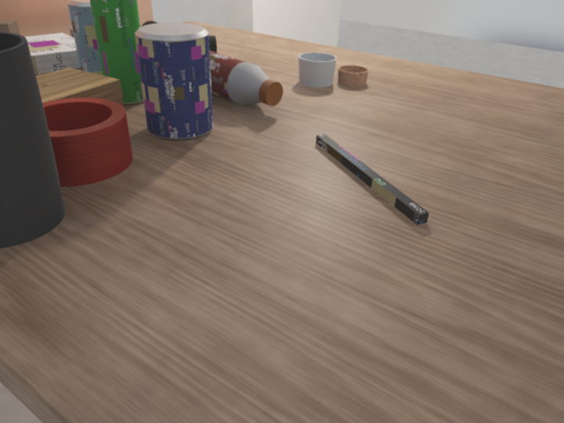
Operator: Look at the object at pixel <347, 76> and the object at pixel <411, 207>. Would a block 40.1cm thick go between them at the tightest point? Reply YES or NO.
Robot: NO
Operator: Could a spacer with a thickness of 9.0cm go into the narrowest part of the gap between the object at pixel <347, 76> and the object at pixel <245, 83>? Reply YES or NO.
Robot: YES
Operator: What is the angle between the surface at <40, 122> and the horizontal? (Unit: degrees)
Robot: 89°
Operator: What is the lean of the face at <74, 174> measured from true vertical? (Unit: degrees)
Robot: 0°
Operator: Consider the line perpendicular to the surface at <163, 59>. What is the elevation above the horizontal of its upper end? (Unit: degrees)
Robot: 0°
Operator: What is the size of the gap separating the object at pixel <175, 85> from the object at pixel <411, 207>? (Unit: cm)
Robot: 11.9cm
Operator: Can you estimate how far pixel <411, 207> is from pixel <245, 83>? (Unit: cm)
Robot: 28.7cm
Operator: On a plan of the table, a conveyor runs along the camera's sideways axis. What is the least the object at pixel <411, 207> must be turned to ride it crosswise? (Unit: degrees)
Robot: 26°
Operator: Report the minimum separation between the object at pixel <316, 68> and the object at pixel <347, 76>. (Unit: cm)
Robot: 0.7cm
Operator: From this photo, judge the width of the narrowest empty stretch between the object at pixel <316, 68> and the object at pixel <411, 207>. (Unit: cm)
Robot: 19.9cm
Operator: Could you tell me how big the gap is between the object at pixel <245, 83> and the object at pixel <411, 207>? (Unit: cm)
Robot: 9.4cm
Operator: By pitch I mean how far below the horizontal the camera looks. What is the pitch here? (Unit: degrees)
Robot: 32°
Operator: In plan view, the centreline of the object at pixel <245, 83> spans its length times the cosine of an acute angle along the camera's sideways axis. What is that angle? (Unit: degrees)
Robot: 45°
